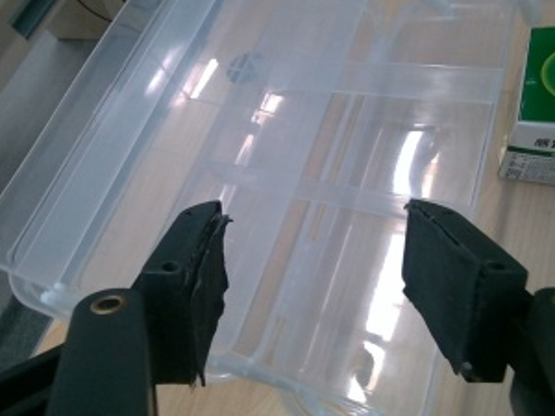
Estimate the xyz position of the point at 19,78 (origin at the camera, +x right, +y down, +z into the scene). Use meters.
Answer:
(-1.139, -0.572, 1.741)

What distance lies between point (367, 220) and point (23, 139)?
1624 millimetres

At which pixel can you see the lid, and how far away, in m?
[317, 106], 0.422 m

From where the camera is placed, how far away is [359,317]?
31.8 centimetres

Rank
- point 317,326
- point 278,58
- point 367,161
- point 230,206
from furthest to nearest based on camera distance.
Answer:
point 278,58 > point 230,206 > point 367,161 > point 317,326

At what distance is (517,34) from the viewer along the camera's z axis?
0.382m

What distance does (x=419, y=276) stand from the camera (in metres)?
0.096

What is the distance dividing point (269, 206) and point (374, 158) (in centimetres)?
10.9

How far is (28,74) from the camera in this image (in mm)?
1734

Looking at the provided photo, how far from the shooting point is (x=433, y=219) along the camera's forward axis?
0.091 metres

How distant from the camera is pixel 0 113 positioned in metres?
1.667

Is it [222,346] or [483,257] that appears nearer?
[483,257]

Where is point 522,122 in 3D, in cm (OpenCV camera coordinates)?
(16.0, -5.6, 26.2)

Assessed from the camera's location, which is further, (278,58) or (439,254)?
(278,58)

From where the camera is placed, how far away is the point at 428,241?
0.300 ft

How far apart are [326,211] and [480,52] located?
21.6 centimetres

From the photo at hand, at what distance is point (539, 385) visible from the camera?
0.205 feet

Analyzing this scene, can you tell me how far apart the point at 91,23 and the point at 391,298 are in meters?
1.704
